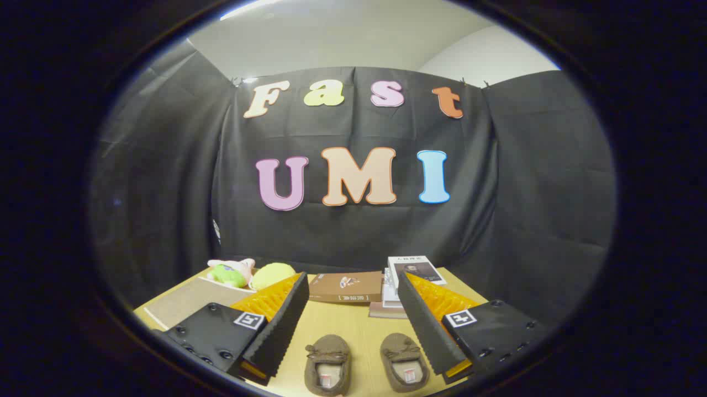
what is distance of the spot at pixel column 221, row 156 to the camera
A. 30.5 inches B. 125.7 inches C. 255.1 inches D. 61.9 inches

A

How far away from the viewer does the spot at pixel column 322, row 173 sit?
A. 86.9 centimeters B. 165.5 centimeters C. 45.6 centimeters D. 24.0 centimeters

A

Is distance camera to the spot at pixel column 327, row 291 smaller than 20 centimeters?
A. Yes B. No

B

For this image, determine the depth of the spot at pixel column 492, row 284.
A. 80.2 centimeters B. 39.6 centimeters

A

